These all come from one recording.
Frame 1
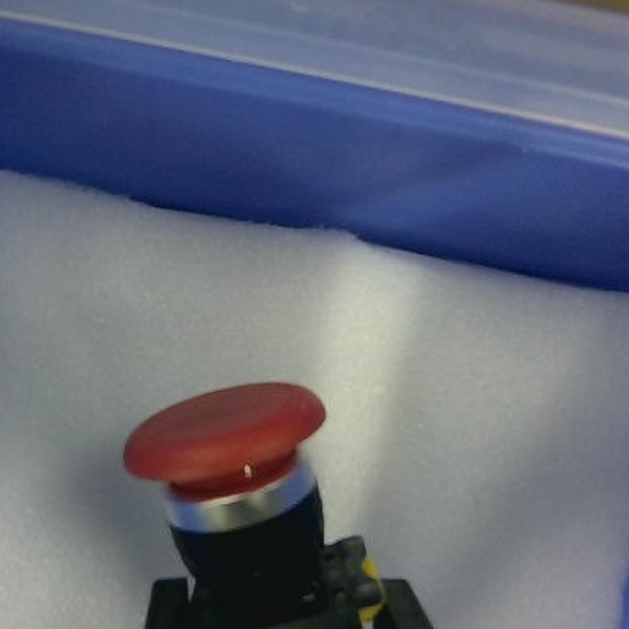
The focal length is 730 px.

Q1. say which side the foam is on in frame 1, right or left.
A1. right

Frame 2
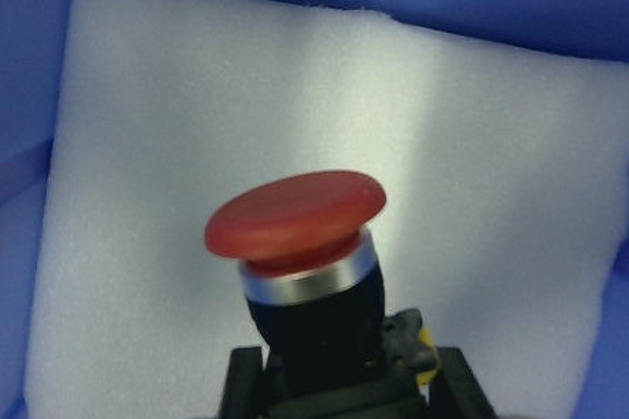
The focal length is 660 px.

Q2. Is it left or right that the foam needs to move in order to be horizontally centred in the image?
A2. right

